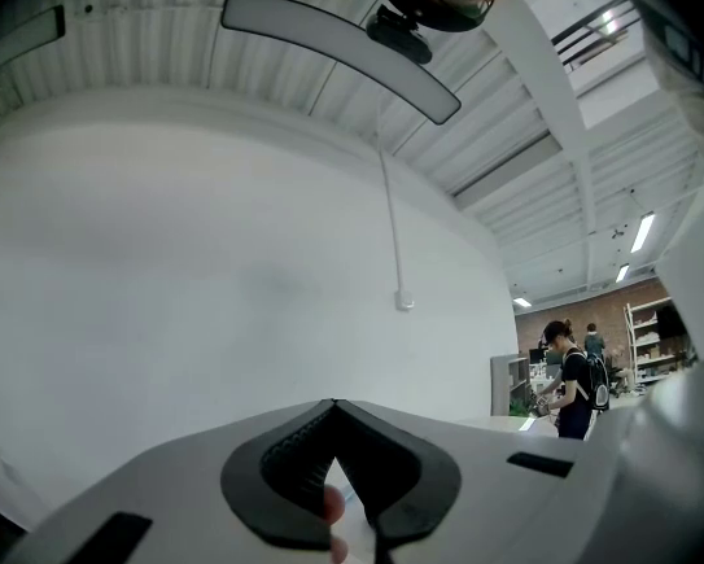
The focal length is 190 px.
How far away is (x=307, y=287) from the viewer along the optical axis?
2.348 feet

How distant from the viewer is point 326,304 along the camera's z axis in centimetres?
73.2

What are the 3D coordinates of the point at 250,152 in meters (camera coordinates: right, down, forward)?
(-0.467, -0.636, 0.788)

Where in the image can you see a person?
(576,381)

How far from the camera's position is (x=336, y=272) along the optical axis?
0.81 m

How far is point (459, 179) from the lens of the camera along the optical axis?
1630mm

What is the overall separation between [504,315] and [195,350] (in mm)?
2391

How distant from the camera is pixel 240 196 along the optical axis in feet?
2.27

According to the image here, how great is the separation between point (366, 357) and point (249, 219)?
0.71 meters

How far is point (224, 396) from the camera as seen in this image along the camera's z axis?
0.44 m

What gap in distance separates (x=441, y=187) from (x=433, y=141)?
507mm

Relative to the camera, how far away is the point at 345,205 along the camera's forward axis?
38.33 inches

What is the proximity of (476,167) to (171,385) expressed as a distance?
2350mm

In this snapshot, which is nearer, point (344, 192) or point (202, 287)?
point (202, 287)

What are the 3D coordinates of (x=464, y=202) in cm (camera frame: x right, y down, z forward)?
(108.7, -77.6, 172.9)

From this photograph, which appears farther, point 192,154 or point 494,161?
point 494,161

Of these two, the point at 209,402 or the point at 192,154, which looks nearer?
the point at 209,402

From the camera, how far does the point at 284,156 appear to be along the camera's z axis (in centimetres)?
88.3
